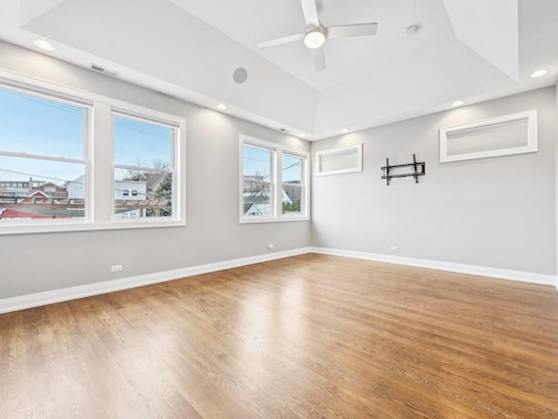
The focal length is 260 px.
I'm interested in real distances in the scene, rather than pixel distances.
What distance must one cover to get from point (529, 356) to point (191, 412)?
2412 mm

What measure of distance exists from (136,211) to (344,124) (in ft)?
14.0

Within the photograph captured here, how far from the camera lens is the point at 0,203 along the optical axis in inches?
119

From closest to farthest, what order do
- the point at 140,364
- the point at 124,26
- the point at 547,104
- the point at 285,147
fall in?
the point at 140,364
the point at 124,26
the point at 547,104
the point at 285,147

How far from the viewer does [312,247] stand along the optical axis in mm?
6785

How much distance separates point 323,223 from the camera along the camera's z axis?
6536 mm

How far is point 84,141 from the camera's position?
355cm

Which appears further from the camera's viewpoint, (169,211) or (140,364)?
(169,211)

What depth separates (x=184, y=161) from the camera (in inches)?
174

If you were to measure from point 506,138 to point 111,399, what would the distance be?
5774mm

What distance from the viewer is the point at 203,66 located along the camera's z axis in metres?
3.79

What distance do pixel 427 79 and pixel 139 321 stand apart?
517cm

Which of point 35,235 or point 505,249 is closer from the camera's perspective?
point 35,235

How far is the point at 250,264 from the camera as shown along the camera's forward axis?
5270mm

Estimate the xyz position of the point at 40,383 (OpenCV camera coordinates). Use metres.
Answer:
(-1.53, 1.12, 1.74)

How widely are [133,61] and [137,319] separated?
3.07 m

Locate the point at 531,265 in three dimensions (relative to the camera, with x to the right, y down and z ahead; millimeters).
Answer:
(3839, 850, 3790)

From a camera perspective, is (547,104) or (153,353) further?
(547,104)

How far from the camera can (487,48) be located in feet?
10.7

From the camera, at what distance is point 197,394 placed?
1578mm

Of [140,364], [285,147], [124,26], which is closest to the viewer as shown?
[140,364]

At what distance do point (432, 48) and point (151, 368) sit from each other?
16.6ft

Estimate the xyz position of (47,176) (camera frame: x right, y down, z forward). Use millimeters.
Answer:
(-2841, -411, 3317)
